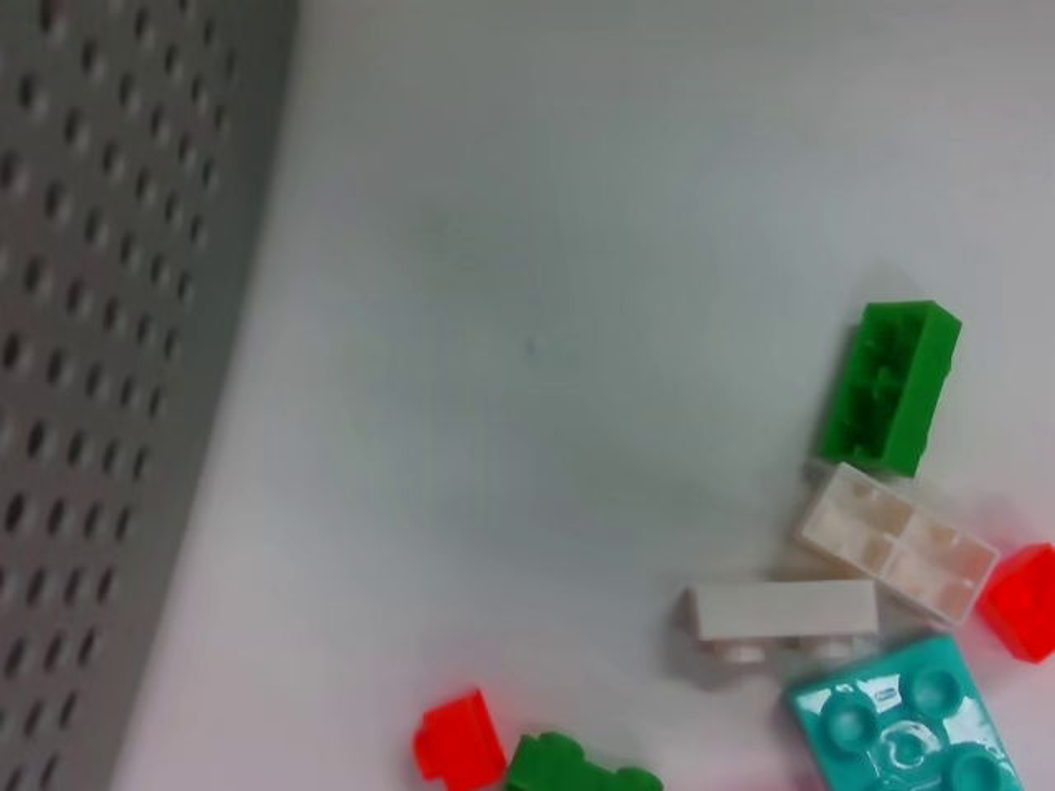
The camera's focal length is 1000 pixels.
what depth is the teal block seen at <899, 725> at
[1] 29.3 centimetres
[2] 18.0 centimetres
[2] 18.0 centimetres
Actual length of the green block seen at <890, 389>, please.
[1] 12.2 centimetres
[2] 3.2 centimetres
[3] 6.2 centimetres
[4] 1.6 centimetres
[2] 3.2 centimetres
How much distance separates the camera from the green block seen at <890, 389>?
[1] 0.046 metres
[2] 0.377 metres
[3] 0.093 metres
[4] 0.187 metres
[4] 0.187 metres
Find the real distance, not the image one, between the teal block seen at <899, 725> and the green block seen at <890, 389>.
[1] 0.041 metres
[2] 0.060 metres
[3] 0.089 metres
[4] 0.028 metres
[2] 0.060 metres
